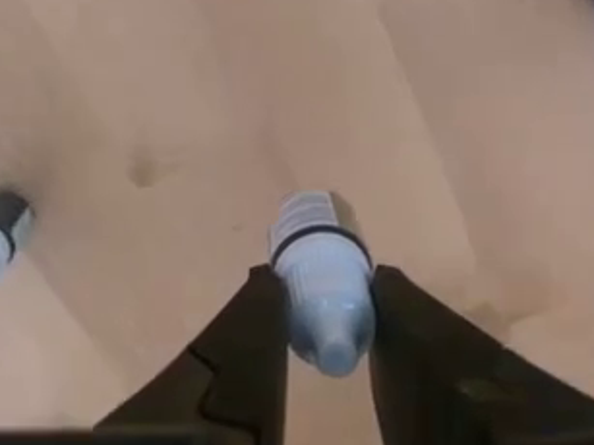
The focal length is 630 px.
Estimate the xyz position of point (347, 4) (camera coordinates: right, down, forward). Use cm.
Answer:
(1.5, -6.6, 18.8)

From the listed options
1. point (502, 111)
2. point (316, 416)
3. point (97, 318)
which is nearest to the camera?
point (502, 111)

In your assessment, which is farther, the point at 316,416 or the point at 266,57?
the point at 316,416

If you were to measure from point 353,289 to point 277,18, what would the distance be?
116 millimetres

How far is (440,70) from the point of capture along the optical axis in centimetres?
20.0

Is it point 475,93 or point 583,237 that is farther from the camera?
point 583,237

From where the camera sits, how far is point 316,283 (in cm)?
9.9

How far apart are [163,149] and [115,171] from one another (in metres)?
0.018

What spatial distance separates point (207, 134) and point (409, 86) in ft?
0.219

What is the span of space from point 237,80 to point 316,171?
0.041 m

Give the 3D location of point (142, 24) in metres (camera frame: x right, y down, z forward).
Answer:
(-0.047, -0.060, 0.185)

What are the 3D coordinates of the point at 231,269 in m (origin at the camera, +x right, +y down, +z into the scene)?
(-0.024, 0.017, 0.225)

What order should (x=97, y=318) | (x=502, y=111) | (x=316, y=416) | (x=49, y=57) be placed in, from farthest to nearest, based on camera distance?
1. (x=316, y=416)
2. (x=97, y=318)
3. (x=502, y=111)
4. (x=49, y=57)

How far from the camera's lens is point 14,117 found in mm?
193

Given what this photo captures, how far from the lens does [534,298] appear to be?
0.797 ft

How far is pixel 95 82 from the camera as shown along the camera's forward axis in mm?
191

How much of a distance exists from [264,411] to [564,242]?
0.198m

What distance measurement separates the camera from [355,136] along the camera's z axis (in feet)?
0.679

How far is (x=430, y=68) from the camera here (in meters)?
0.200

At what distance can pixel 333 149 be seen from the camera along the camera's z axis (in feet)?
0.684

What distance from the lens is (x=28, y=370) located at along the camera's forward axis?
0.235 m

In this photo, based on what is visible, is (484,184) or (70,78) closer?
(70,78)

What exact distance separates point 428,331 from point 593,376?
217 millimetres
